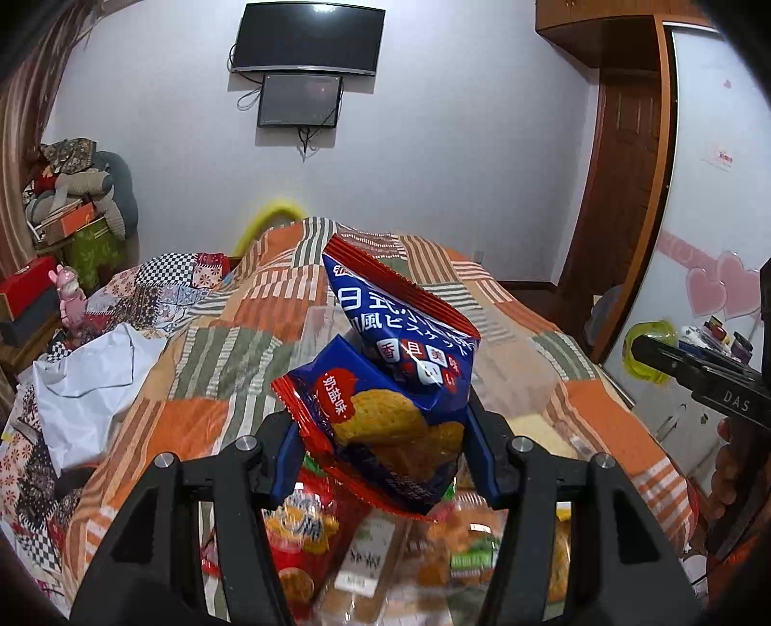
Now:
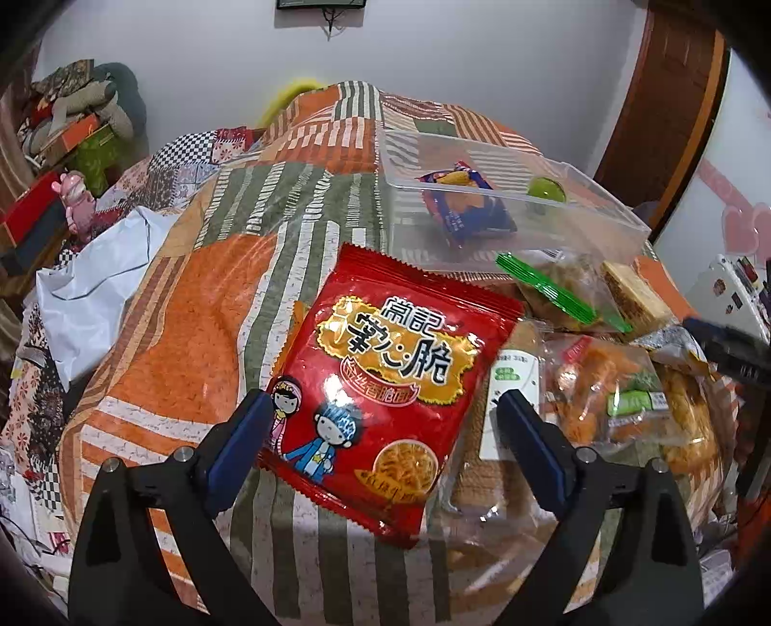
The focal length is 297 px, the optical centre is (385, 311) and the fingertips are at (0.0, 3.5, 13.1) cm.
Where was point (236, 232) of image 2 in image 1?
[199, 394]
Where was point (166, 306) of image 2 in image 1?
[148, 443]
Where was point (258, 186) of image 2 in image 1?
[217, 350]
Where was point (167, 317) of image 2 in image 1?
[148, 452]
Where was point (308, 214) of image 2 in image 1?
[252, 388]
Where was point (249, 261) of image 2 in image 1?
[208, 423]
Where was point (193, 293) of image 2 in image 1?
[167, 439]
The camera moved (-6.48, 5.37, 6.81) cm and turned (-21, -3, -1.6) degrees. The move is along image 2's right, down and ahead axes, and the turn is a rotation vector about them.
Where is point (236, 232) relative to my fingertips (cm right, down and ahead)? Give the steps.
Same point in image 1: (199, 394)
Lens distortion: too large to triangulate
Depth by eye ≈ 24.7 cm
Right of the camera ≈ -14.0 cm
Down from the camera ≈ -7.4 cm
Offset = (right, down, depth) − fingertips = (-14.0, -7.4, 24.7) − (0.0, 3.5, 13.1) = (-14.0, -10.9, 11.6) cm
Is that point where the fingertips would close? no
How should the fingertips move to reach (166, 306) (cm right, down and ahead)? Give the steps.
Same point in image 1: (148, 443)
Lens distortion: too large to triangulate
Depth by eye ≈ 21.4 cm
Right of the camera ≈ -19.7 cm
Down from the camera ≈ -0.5 cm
Offset = (right, down, depth) − fingertips = (-19.7, -0.5, 21.4) − (0.0, 3.5, 13.1) = (-19.7, -4.0, 8.3) cm
Is that point where the fingertips would close? no
